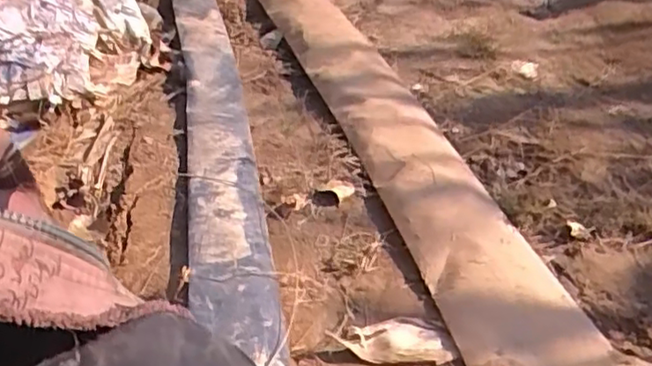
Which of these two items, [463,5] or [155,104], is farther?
[463,5]

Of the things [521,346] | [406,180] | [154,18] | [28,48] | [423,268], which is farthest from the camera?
[154,18]

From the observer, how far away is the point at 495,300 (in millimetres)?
855

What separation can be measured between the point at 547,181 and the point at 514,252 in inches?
9.01

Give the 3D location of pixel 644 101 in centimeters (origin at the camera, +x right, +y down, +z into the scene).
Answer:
(57.0, -14.8, 125.3)

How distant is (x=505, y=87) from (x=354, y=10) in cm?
39.7

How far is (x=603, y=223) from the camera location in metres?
0.997

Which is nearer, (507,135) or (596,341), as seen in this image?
(596,341)

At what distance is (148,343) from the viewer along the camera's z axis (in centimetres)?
27.3

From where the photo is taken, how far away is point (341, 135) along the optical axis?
1.124 m

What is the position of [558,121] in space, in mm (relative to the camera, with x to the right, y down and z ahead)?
(410, -110, 1219)

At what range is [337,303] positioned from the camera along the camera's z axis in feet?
2.820

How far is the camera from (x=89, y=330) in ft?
0.855

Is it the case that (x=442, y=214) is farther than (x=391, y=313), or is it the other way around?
(x=442, y=214)

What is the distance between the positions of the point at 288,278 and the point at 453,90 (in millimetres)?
585

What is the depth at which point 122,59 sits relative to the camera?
4.204 ft

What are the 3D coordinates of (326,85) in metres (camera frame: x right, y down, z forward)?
(-0.001, -0.178, 1.194)

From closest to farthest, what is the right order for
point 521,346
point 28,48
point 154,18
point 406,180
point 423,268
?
point 521,346 < point 423,268 < point 406,180 < point 28,48 < point 154,18

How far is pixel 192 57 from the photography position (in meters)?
1.275

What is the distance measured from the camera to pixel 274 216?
969 millimetres

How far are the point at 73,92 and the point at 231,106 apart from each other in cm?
28.6

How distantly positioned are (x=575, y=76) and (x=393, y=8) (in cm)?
41.9

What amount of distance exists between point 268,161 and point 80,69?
0.393 m
